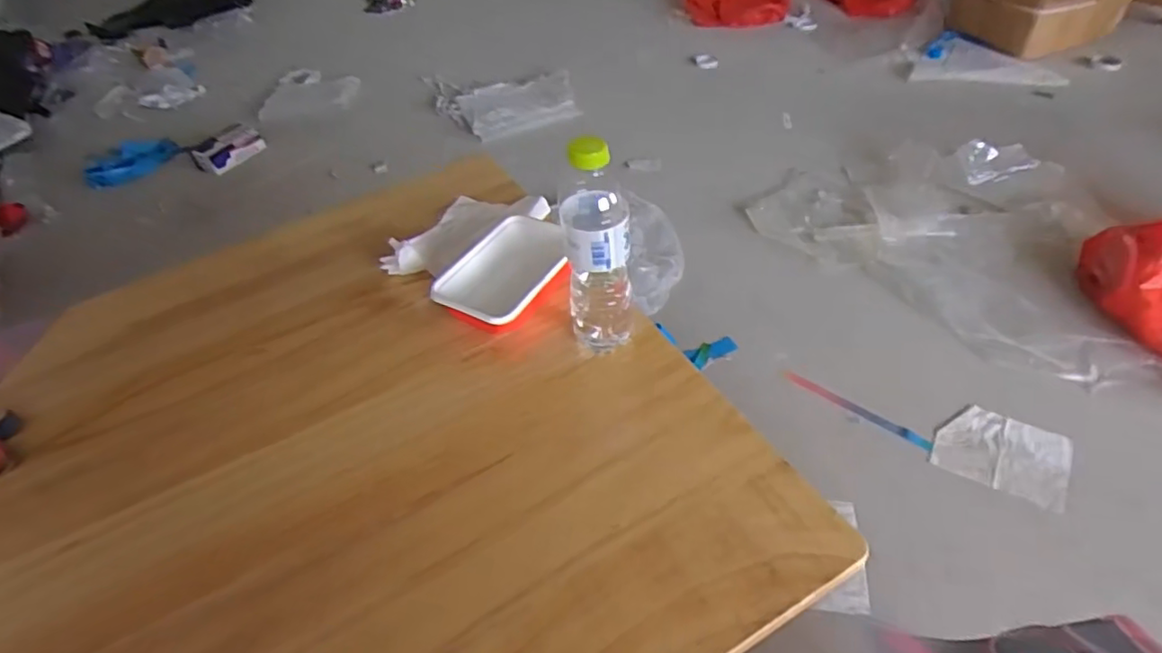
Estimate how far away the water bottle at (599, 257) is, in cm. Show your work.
Endpoints: (591, 135), (598, 352)
Physical span ≈ 21.0 cm
Span in the image = √((598 - 591)² + (352 - 135)²) = 217 px
Focal length ≈ 620 px
Depth = focal length · physical span / span in the image = 620 · 21.0 / 217 = 60.0 cm
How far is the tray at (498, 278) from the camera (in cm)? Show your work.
Endpoints: (462, 314), (559, 225)
Physical span ≈ 15.6 cm
Span in the image = √((559 - 462)² + (314 - 225)²) = 132 px
Depth = focal length · physical span / span in the image = 620 · 15.6 / 132 = 73.3 cm
